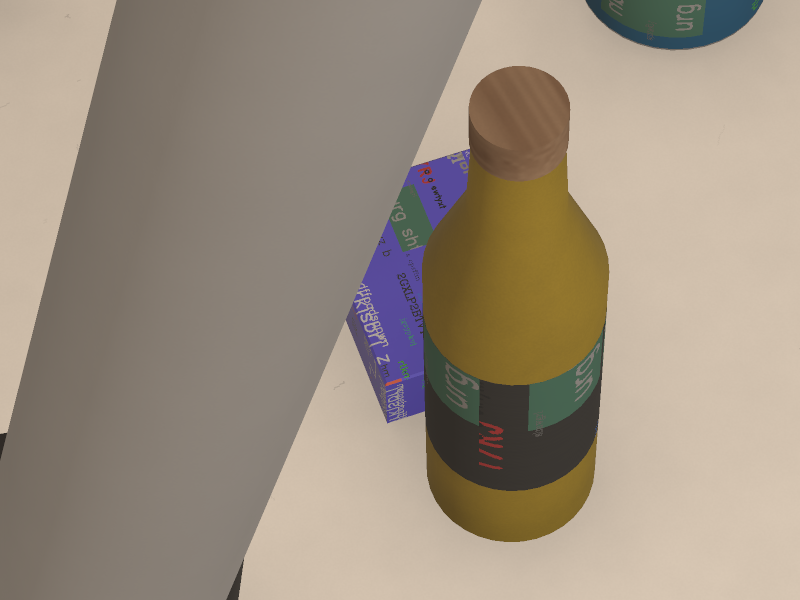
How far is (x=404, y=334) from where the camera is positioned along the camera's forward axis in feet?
3.813

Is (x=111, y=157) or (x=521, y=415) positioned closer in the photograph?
(x=111, y=157)

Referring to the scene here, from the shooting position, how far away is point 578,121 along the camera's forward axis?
1241mm

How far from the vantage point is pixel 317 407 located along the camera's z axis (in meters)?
1.181

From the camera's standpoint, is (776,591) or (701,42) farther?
(701,42)

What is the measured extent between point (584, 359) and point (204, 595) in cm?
20.0

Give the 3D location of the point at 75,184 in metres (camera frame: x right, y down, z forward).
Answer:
(-0.075, -0.027, 0.760)

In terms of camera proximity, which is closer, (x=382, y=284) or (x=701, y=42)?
(x=382, y=284)

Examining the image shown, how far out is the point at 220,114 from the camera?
2.229 feet

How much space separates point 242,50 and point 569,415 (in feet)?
1.456

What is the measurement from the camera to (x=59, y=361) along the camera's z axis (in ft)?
2.646

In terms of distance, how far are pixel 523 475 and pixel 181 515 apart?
28.3 centimetres

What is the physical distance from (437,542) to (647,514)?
7.5 cm

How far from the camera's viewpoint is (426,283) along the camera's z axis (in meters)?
1.044

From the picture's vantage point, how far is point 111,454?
820 mm

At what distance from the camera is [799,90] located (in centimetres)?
124.6

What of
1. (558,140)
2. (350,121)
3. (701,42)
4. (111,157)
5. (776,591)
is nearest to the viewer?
(350,121)

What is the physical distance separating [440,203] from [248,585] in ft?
0.515

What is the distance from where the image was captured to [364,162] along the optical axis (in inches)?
27.51

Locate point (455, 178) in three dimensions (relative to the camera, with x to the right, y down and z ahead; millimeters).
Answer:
(20, -44, 1195)

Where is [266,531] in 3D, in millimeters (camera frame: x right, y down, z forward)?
(-47, 82, 1157)

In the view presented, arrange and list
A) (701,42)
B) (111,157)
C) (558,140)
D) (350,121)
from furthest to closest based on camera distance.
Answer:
(701,42) > (558,140) > (111,157) > (350,121)

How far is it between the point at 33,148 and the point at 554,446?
0.855 feet
